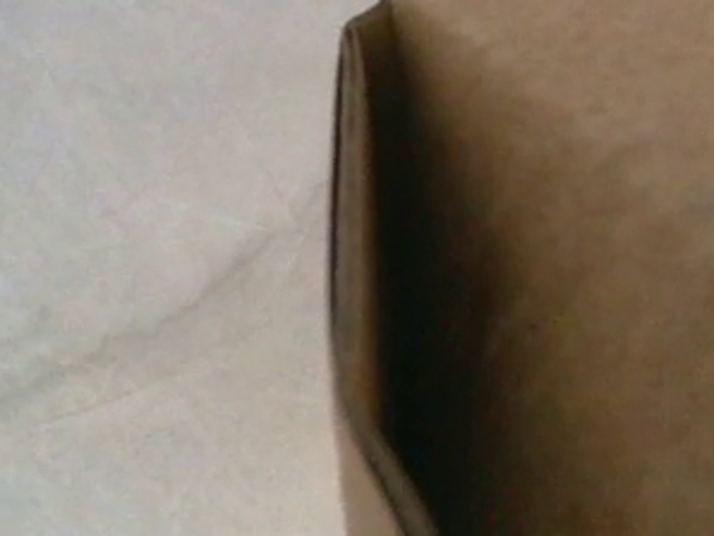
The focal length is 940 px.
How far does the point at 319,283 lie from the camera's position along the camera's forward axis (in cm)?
31.0

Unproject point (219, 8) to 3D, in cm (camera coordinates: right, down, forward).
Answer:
(-4.5, -8.5, 31.0)

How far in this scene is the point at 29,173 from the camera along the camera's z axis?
0.30 metres

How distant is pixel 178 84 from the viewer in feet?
1.01

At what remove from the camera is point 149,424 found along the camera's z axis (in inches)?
11.89

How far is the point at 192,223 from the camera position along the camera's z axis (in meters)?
0.31

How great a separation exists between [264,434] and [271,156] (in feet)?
0.29

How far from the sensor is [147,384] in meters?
0.30

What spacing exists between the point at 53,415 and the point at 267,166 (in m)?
0.10

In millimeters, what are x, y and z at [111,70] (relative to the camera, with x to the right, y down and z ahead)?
(-78, -63, 305)

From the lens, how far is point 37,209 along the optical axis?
0.986ft

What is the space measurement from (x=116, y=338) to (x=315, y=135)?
3.58 inches

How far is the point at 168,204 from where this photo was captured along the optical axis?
1.003 feet

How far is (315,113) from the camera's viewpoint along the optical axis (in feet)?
1.03

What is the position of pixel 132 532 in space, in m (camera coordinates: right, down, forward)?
(-0.069, 0.082, 0.300)
